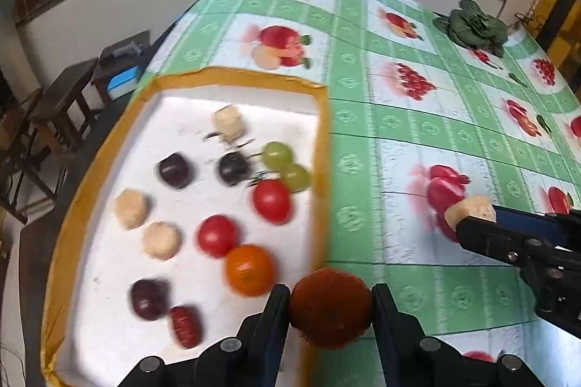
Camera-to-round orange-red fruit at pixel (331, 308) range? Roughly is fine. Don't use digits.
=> Four inches
